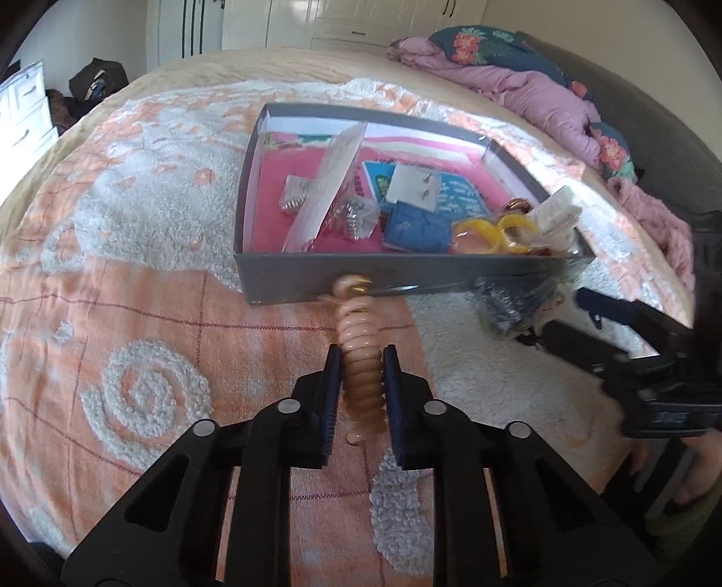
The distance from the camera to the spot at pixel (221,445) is 6.3 centimetres.
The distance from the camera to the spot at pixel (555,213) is 18.3 centimetres.
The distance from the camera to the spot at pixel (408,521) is 8.9 centimetres.
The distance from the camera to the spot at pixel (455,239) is 20.0 centimetres.
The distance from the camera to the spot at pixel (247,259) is 11.5 centimetres.
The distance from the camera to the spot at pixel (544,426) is 12.4 centimetres.
